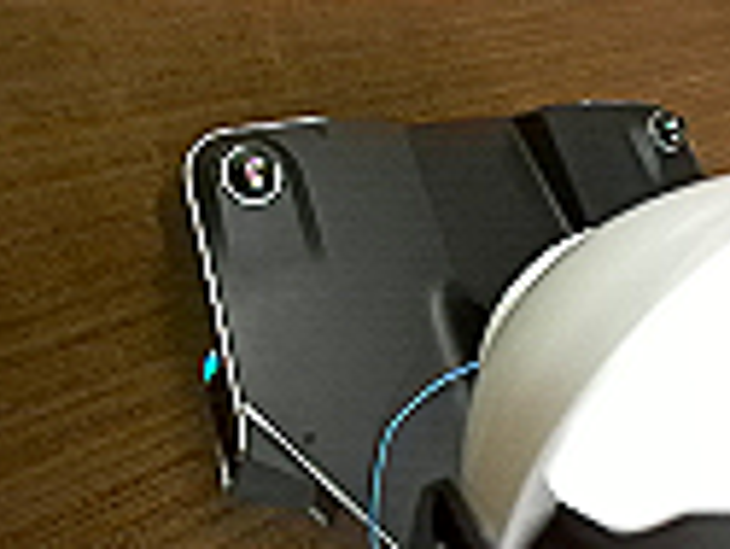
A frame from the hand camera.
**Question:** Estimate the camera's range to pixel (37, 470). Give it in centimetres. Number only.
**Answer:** 66.2

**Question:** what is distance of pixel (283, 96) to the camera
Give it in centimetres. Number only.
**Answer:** 83.8

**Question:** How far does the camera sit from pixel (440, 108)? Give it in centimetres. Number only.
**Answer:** 89.8

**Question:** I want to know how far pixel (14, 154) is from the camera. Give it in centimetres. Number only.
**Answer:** 72.3

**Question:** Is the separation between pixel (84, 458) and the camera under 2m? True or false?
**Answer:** true

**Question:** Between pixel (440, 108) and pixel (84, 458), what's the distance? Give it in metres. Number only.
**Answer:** 0.734

